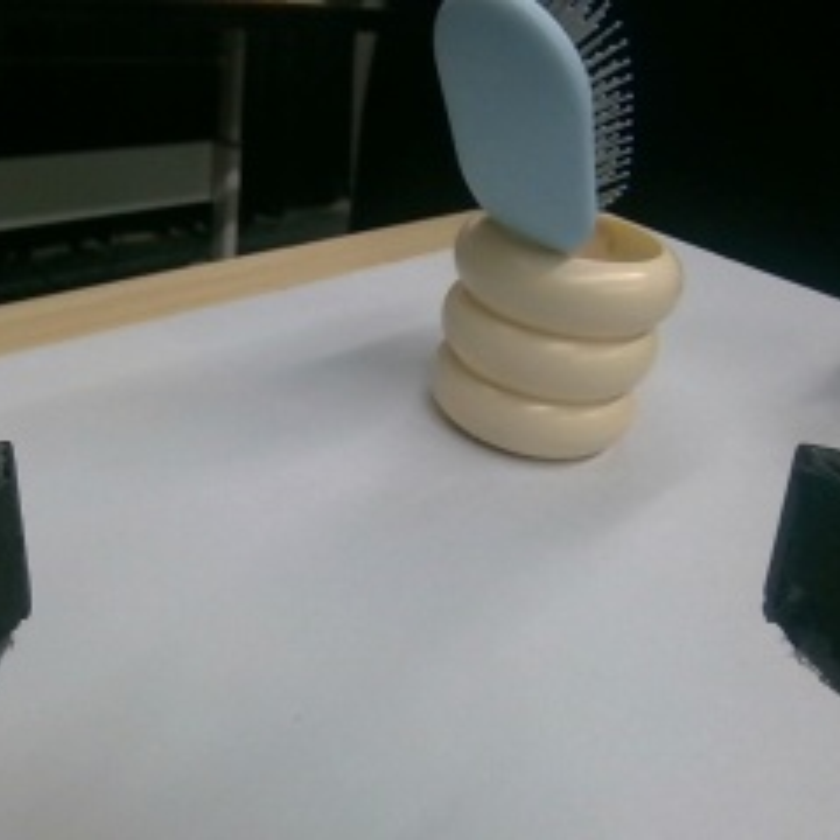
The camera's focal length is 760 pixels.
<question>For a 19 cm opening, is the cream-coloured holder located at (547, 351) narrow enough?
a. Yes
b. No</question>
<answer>a.</answer>
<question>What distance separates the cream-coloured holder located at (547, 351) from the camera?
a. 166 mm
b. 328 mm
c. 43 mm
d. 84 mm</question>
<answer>b.</answer>
